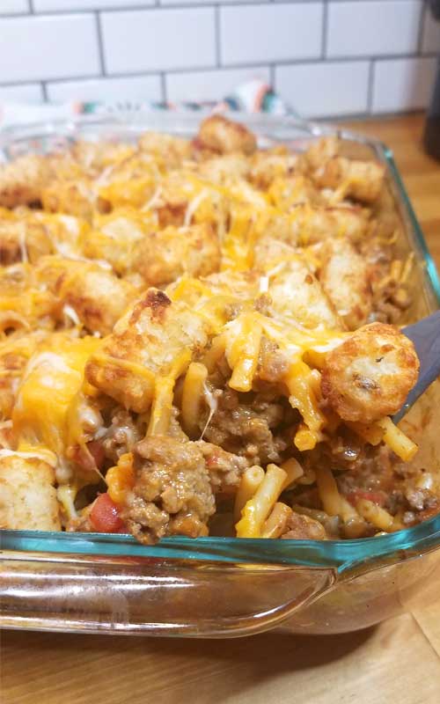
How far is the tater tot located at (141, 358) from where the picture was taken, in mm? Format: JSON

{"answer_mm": 258}

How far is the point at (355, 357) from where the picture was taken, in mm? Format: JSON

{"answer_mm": 250}

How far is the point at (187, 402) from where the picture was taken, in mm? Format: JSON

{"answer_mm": 261}

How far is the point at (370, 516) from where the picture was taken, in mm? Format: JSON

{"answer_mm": 267}

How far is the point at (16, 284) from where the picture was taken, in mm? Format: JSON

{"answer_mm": 337}

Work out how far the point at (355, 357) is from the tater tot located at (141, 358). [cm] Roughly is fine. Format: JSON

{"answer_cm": 5}

